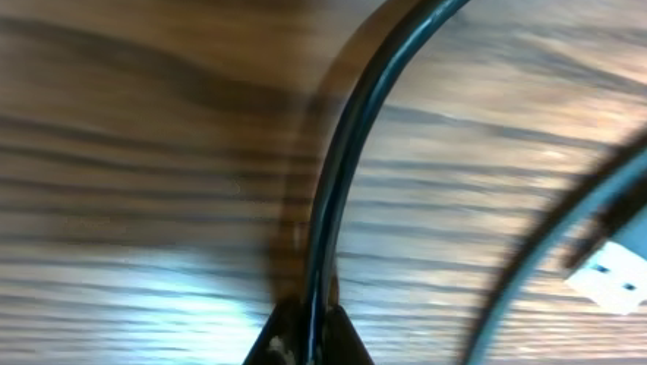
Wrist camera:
Please tell me the depth of point (x=185, y=271) as seen from the camera. Give it in m. Answer in a sentence.
Point (x=185, y=271) sits about 0.087 m away.

does point (x=233, y=172) sit closer to the lens than point (x=480, y=359) does
yes

Distance of point (x=426, y=119) from the lens (m)? Answer in a sentence.
It's about 0.078 m away.

Who's farther from the camera here, point (x=243, y=75) or point (x=416, y=337)? Answer in a sentence.
Point (x=416, y=337) is the farther one.

Where along the depth axis is point (x=174, y=298), counting from the camera (m)? Tell me briefly.
Around 0.090 m.

What distance separates point (x=233, y=172) from point (x=185, y=271) (m)? Tell me briefly.
Around 0.023 m, point to point.

Quick check: how far is point (x=426, y=119) from point (x=174, y=298) (m)? Answer in a sentence.
The distance is about 0.056 m.

Point (x=416, y=337) from point (x=243, y=75), distance (m)? Tell me briefly.
Roughly 0.068 m in a straight line.

